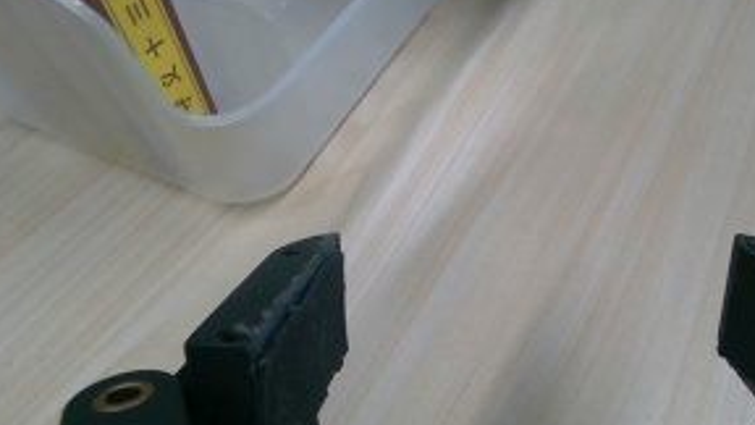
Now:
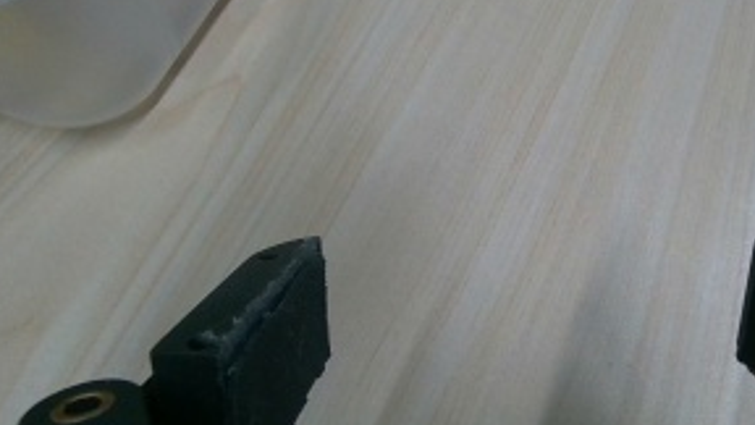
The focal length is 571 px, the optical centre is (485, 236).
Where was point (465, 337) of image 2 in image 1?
[533, 383]
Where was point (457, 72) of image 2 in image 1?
[533, 175]
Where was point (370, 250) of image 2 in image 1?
[461, 309]
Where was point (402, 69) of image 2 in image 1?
[490, 170]
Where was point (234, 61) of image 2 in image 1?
[361, 156]
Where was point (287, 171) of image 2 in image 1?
[399, 243]
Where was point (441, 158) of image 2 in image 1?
[518, 242]
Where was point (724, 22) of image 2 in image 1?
[750, 147]
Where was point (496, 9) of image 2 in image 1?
[565, 127]
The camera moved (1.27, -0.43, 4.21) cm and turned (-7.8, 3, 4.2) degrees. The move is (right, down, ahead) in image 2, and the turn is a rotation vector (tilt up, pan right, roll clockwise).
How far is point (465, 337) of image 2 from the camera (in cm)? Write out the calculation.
Match in image 1: (533, 383)
Lens distortion: small
With the camera's turn undone = (533, 383) rotated by (7.8, -3, -4.2) degrees = (510, 299)
Disparity in x = 510 - 465 = 45 px
Pixels from centre = 510 - 485 = 25 px
Depth = (focal length * move right - pixels from centre * move ahead) / disparity = (571 * 1.27 - 25 * 4.21) / 45 = (725.17 - 105.25) / 45 = 619.92 / 45 = 13.8 cm
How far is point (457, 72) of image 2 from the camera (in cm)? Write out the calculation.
Match in image 1: (533, 175)
Lens distortion: small
With the camera's turn undone = (533, 175) rotated by (7.8, -3, -4.2) degrees = (496, 93)
Disparity in x = 496 - 457 = 39 px
Pixels from centre = 496 - 485 = 11 px
Depth = (focal length * move right - pixels from centre * move ahead) / disparity = (571 * 1.27 - 11 * 4.21) / 39 = (725.17 - 46.31) / 39 = 678.86 / 39 = 17.4 cm
